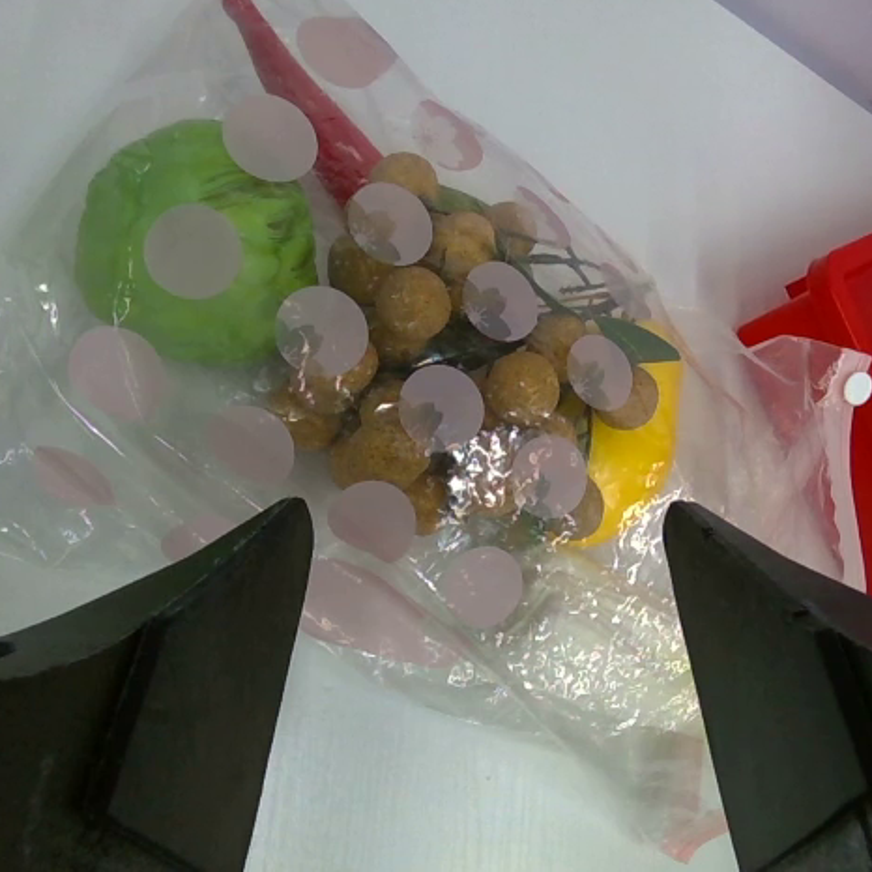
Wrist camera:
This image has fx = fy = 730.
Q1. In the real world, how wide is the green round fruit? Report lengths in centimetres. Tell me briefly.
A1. The width across the green round fruit works out to 6.7 cm.

